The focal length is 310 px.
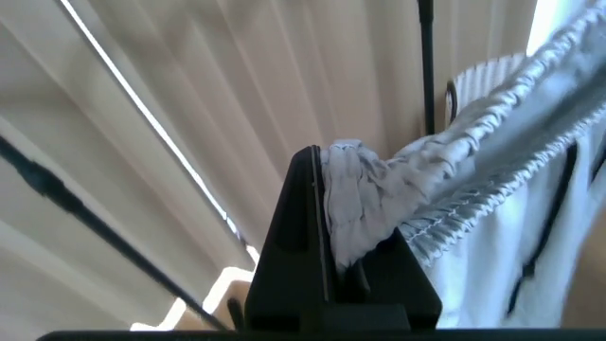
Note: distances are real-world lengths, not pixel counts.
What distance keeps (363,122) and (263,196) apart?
40.2 cm

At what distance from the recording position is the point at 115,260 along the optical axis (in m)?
0.894

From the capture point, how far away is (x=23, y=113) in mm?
611

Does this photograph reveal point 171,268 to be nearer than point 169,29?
No

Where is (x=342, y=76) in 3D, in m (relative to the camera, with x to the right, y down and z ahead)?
(0.126, -0.260, 0.894)

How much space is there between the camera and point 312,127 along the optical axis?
36.08 inches

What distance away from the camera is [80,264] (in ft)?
2.763

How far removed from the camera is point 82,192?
73.1cm

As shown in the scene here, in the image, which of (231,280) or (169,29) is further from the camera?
(231,280)

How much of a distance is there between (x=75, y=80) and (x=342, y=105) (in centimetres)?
66.5

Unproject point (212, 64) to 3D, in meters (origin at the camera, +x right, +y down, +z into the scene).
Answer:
(-0.195, -0.233, 0.714)

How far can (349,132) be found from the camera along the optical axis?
1017mm

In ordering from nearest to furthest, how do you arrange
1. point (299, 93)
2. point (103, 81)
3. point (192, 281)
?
point (103, 81)
point (299, 93)
point (192, 281)

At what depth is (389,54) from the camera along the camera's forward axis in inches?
36.12

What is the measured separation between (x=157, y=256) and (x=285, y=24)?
0.744m

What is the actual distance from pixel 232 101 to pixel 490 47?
998mm

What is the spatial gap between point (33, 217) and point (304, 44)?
2.516ft

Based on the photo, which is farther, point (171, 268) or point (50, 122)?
point (171, 268)

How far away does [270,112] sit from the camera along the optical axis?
86.3 centimetres

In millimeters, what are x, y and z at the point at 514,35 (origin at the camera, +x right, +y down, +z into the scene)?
(833, -504, 1192)

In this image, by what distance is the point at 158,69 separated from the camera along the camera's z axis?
688mm

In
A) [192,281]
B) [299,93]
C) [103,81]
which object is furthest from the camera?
[192,281]

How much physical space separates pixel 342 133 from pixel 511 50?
0.816 meters
